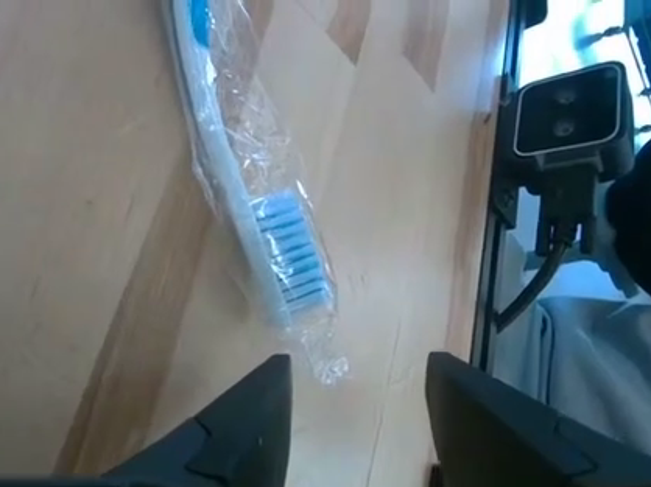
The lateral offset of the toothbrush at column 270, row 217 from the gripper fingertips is 0.021 m left.
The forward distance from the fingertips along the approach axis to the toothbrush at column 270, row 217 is 0.012 m.
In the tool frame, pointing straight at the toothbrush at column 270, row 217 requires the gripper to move up.
